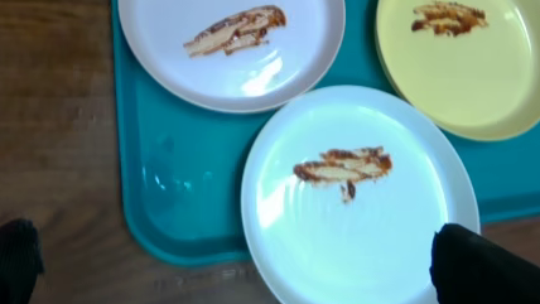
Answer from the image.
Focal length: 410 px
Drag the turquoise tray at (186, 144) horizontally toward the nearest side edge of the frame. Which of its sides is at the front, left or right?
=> Left.
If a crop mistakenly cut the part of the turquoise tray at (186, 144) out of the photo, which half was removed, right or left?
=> Left.
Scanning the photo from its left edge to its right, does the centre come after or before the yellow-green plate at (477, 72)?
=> Before.
